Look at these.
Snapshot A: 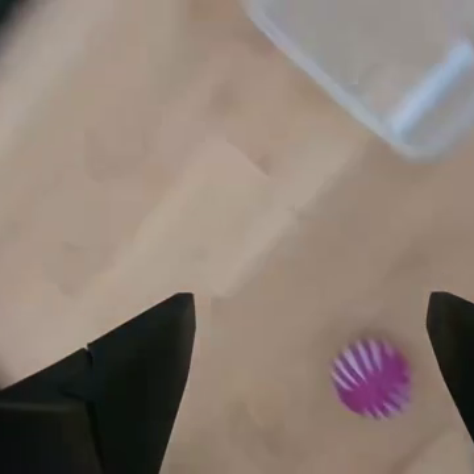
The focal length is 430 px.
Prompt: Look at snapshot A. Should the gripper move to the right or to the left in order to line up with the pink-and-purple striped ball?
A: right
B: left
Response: A

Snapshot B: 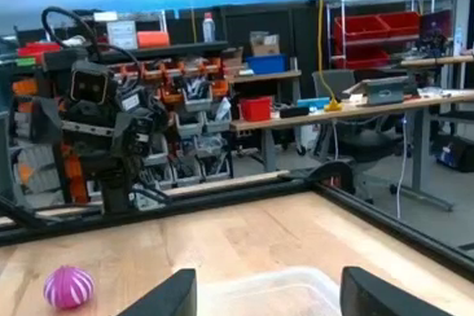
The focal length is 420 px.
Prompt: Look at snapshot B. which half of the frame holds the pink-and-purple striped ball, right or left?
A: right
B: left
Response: B

